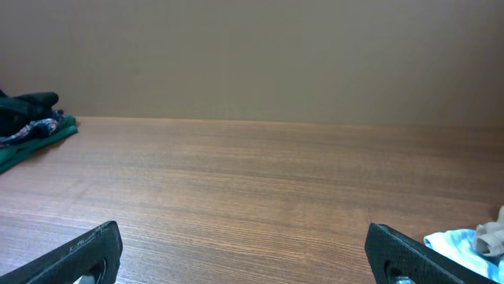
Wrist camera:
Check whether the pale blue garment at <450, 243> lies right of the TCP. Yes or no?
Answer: yes
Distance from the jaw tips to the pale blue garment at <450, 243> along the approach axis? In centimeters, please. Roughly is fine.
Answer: Roughly 13 centimeters ahead of the tips.
